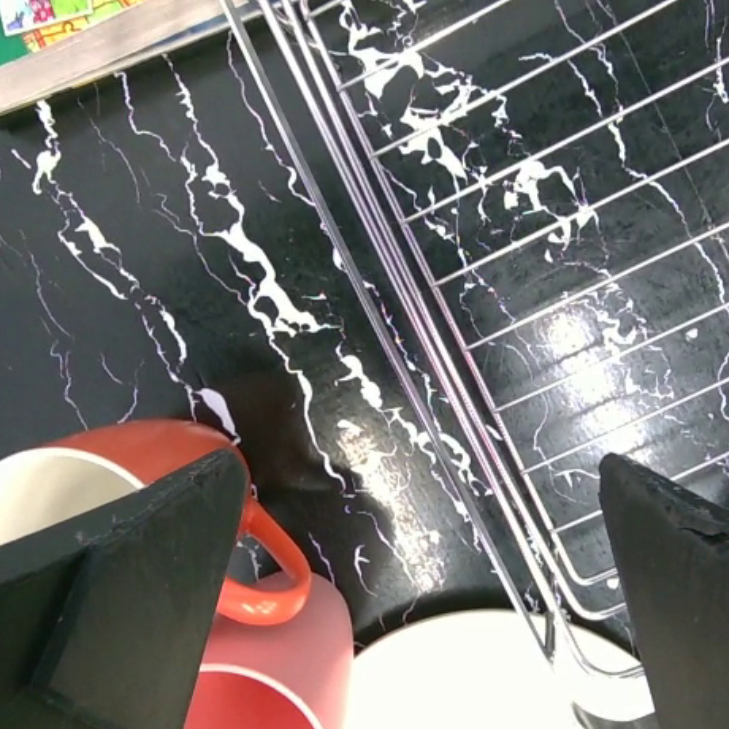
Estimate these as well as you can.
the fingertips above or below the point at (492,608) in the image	above
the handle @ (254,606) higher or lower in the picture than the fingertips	lower
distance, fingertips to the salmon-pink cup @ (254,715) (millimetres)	194
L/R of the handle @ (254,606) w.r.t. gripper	left
